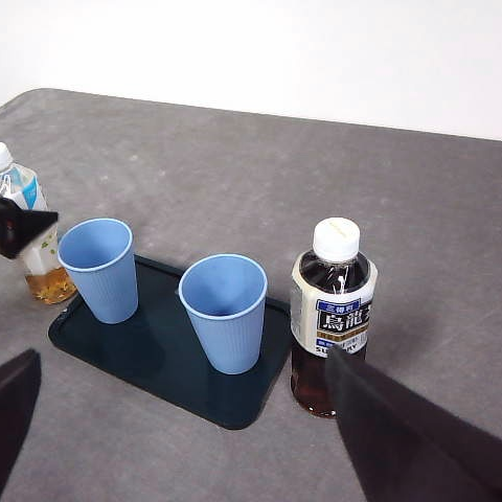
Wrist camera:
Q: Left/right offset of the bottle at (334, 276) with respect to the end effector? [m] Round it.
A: Right 0.11 m.
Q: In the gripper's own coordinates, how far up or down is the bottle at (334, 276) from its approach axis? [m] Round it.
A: Down 0.07 m.
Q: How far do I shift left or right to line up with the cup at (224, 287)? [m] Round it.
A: Right 0.04 m.
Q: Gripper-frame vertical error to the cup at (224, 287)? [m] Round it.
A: Down 0.14 m.
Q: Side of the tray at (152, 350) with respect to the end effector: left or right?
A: Left.
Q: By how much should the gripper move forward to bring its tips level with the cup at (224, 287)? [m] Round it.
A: 0.34 m.
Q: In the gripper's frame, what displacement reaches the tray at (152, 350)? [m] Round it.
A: Left 0.03 m, down 0.22 m, forward 0.34 m.
